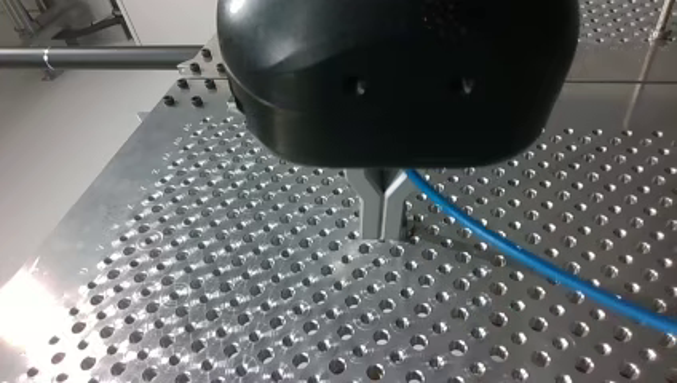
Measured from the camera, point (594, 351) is 0.24 m away.
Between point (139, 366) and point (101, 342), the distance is 0.03 m.
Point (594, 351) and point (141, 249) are 0.28 m apart.
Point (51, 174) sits 1.58 m from the camera.
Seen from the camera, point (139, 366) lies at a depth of 0.27 m.
